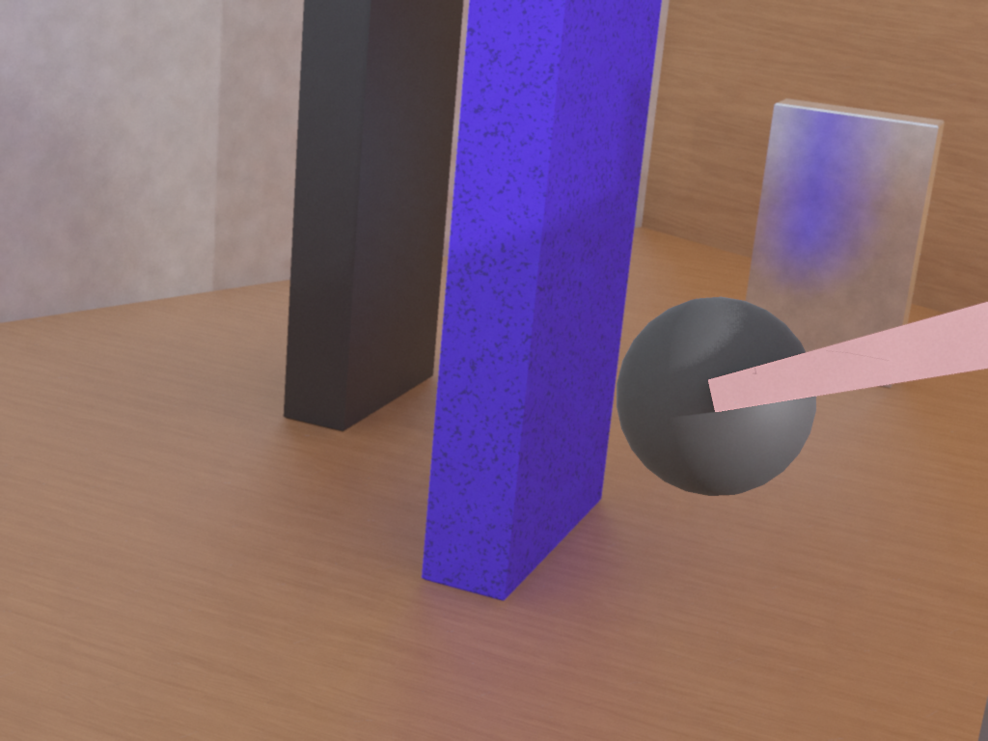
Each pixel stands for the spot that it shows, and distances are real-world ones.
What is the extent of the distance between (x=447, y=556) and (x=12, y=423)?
1015mm

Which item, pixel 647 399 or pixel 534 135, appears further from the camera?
pixel 534 135

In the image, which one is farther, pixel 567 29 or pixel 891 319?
pixel 891 319

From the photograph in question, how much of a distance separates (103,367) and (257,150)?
85.9 centimetres

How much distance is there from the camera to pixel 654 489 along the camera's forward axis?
113.14 inches

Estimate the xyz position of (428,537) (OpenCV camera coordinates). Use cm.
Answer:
(-10.3, 26.6, 239.3)

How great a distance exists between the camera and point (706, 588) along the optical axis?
2486 millimetres

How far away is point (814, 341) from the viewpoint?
3656 mm

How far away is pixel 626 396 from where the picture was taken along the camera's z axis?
1.146 ft

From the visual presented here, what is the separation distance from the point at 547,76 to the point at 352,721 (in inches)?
36.47

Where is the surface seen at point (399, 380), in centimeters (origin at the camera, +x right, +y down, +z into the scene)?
(-20.1, 2.2, 322.1)

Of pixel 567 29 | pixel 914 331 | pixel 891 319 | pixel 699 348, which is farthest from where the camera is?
pixel 891 319

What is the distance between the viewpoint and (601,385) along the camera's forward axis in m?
2.64

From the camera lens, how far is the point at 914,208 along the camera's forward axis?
348.6cm

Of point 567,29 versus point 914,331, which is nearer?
point 914,331

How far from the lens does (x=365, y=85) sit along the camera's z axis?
9.175 feet

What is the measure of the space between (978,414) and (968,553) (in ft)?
2.79

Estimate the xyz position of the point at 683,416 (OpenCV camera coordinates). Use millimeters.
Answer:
(42, 10, 337)

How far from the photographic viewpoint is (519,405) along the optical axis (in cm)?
227.1

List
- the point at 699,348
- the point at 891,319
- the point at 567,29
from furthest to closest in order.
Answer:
the point at 891,319 > the point at 567,29 > the point at 699,348

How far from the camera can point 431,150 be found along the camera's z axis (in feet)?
10.29

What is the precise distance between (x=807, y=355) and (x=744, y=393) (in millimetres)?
16

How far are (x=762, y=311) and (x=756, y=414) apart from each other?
0.03 metres
